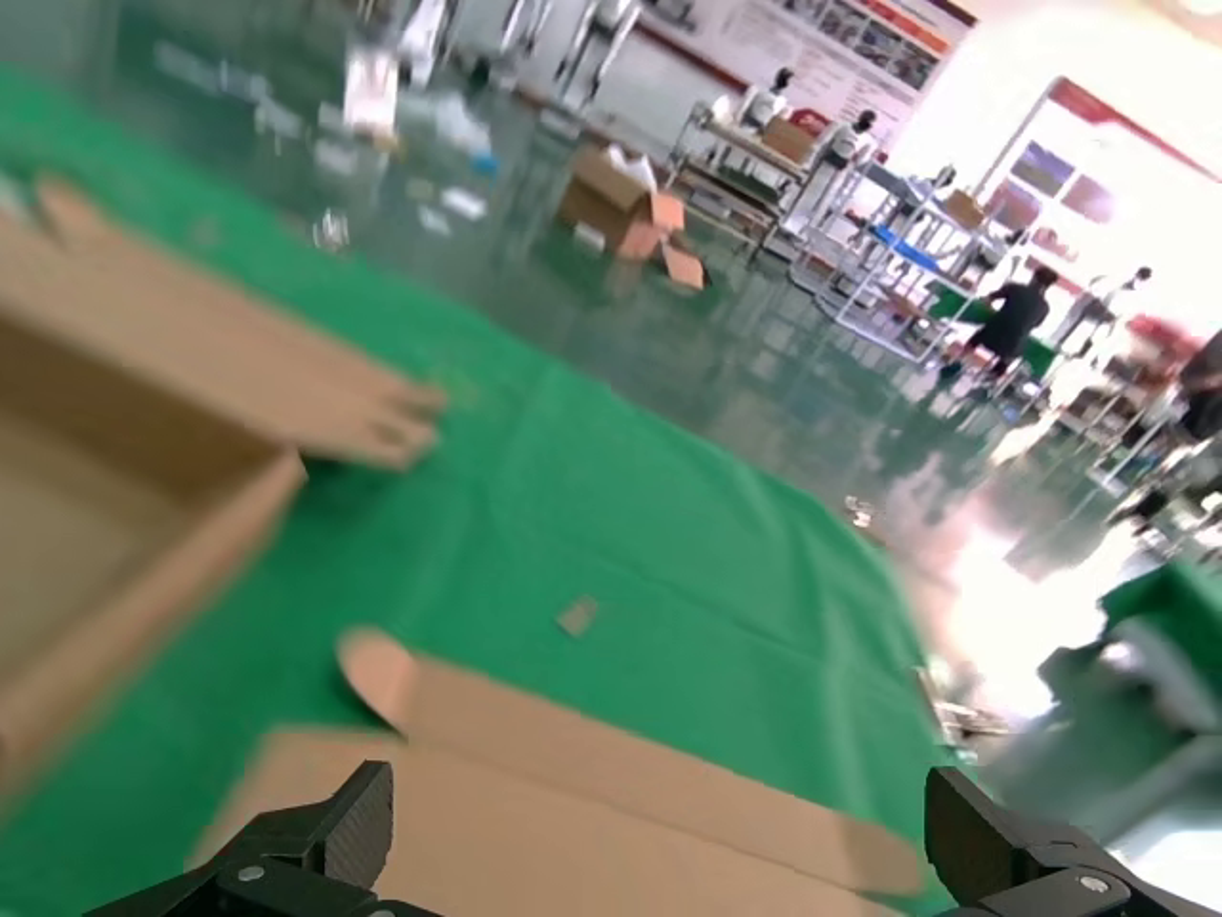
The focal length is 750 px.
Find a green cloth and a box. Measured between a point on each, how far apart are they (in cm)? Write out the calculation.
Green cloth: pixel (753, 644), depth: about 49.8 cm
Box: pixel (787, 138), depth: about 559.0 cm
Offset across the image: about 282.9 cm
Depth offset = 559.0 - 49.8 = 509.2 cm
Straight-line distance = sqrt(offset across the image^2 + depth offset^2) = sqrt(282.9^2 + 509.2^2) = 582.5 cm
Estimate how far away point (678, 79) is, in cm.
586.9
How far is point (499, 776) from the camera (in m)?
0.32
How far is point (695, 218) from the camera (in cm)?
584.2
